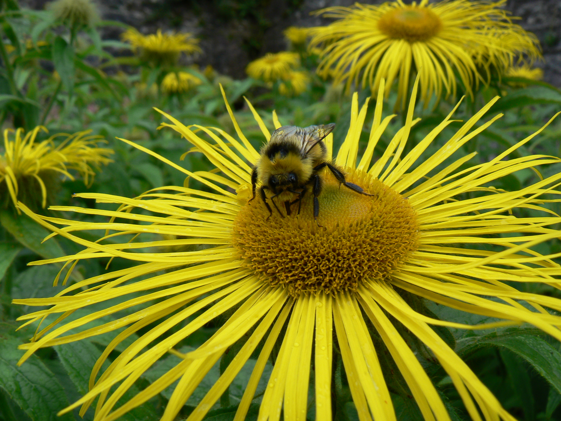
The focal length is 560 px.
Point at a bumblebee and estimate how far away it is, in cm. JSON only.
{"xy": [295, 166], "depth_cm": 8.0}
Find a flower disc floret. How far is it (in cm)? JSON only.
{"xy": [332, 241], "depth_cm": 7.3}
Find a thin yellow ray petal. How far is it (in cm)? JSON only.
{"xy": [179, 168], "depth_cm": 8.4}
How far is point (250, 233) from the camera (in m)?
0.078
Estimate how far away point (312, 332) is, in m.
0.066
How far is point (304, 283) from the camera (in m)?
0.072
